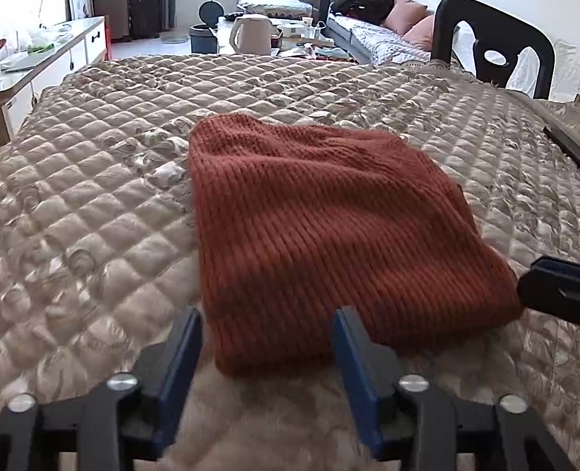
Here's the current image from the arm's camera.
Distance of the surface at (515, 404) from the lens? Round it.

0.07 m

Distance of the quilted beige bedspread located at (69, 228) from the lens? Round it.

0.19 m

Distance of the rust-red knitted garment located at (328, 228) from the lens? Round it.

0.16 m

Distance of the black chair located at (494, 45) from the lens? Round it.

0.57 m

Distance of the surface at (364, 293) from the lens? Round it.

0.15 m

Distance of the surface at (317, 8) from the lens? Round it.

3.39 m

